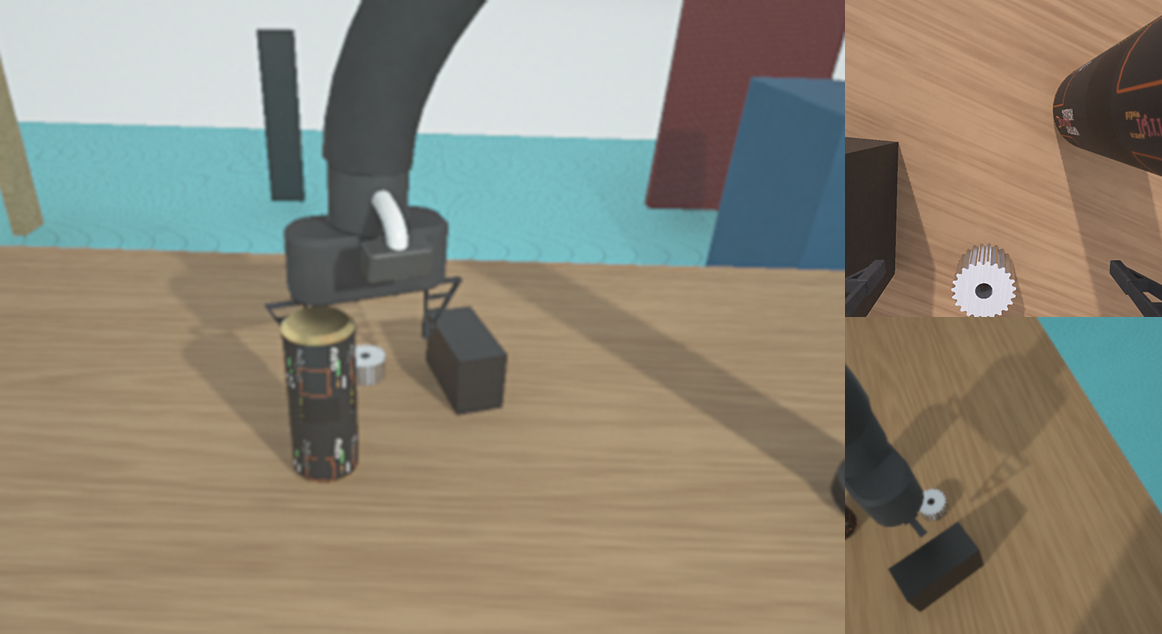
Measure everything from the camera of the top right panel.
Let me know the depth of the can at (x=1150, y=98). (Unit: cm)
5.4
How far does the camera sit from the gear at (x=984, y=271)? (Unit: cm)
14.8
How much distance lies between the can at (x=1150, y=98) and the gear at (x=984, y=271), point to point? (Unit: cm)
13.4
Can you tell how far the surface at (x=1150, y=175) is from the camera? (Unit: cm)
16.4
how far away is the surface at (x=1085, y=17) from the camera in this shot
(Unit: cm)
14.7
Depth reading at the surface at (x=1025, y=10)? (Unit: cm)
14.5
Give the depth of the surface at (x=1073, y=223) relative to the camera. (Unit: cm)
16.8
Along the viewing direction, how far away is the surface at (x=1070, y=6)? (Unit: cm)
14.5
